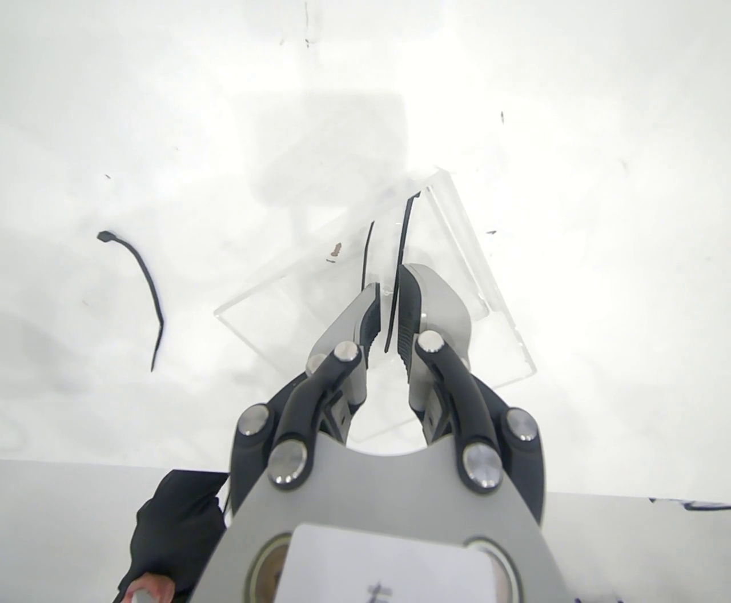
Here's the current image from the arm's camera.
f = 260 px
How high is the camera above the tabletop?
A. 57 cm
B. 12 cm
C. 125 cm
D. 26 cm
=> B
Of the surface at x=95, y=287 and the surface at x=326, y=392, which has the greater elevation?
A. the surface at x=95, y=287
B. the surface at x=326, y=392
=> B
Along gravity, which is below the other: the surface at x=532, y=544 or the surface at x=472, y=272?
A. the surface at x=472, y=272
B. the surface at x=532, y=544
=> A
